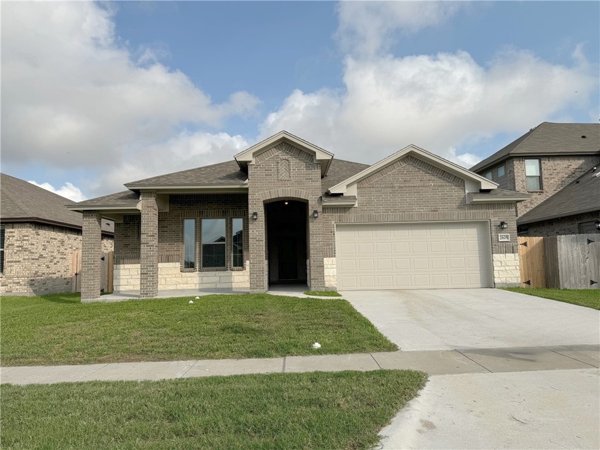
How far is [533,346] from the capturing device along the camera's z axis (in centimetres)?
625

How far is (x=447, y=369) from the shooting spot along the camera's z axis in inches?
202

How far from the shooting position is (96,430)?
3.52m

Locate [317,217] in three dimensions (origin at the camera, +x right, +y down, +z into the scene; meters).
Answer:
(0.61, -0.25, 12.31)

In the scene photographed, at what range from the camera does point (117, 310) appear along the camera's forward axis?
32.5 feet

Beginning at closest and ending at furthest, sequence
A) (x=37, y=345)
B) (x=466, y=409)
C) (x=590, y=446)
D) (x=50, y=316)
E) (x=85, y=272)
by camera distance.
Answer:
(x=590, y=446)
(x=466, y=409)
(x=37, y=345)
(x=50, y=316)
(x=85, y=272)

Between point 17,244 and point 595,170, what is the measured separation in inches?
1108

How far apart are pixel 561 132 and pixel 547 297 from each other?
16237 millimetres

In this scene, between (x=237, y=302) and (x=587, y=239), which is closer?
(x=237, y=302)

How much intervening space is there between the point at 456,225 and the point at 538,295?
3.29m

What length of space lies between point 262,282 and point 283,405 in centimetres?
839

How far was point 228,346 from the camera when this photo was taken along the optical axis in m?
6.63

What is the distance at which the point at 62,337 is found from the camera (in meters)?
7.55

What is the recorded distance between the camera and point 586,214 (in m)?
15.2

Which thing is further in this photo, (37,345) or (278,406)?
(37,345)

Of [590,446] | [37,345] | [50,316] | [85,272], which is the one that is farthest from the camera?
[85,272]

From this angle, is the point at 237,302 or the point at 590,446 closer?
the point at 590,446

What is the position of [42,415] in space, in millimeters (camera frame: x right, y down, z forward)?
(-2780, 2053, 3926)

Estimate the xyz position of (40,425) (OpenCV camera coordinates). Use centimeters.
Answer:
(-261, 201, 366)

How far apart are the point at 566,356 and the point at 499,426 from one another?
3.15 metres

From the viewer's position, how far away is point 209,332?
295 inches

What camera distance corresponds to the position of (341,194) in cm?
1277

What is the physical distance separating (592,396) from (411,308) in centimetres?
547
